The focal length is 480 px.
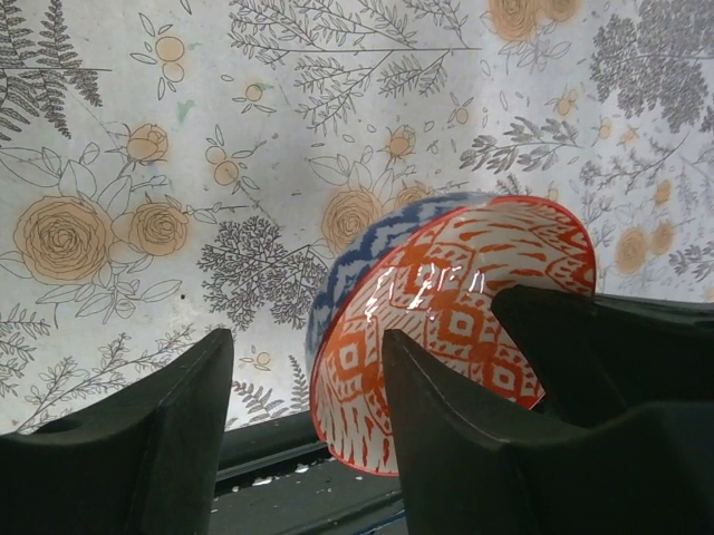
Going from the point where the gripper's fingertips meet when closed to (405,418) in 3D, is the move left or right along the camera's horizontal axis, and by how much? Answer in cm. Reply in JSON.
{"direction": "right", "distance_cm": 2.6}

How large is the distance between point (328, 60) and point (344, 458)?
19.4 centimetres

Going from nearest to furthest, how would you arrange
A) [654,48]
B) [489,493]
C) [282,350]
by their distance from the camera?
[489,493] < [282,350] < [654,48]

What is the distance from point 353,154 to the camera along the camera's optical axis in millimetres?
268

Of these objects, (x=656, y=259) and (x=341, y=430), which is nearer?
(x=341, y=430)

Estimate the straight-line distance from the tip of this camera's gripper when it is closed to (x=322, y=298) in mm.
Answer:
12

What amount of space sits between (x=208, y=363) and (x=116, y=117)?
0.502 ft

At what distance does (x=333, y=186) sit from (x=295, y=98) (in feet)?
0.165

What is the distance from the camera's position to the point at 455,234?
187 mm

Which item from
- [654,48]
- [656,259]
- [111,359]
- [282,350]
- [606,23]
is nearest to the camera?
[111,359]

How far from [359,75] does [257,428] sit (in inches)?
8.09

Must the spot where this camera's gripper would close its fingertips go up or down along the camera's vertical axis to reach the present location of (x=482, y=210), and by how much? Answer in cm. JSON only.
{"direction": "up", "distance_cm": 4.0}

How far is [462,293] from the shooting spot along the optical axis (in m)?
0.210

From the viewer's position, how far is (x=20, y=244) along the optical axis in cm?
19.5

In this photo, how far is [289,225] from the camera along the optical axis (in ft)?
0.841

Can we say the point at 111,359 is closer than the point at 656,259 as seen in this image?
Yes

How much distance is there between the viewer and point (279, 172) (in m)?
0.248

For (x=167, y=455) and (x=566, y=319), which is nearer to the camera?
(x=167, y=455)

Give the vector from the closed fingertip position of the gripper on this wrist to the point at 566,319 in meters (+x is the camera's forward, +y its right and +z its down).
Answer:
(0.042, 0.094, 0.000)

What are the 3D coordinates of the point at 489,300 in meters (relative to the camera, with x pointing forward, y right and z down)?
(0.214, 0.057, 0.014)

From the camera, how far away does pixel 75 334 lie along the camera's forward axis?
0.212 meters

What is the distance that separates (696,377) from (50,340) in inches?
9.93

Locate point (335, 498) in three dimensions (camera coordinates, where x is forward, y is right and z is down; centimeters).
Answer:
(30.2, -1.4, 14.7)

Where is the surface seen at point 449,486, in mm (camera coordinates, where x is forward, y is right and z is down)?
(76, 14, 34)

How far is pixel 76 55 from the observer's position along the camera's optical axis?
0.194 meters

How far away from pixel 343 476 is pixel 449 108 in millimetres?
237

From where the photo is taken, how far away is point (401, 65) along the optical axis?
0.273m
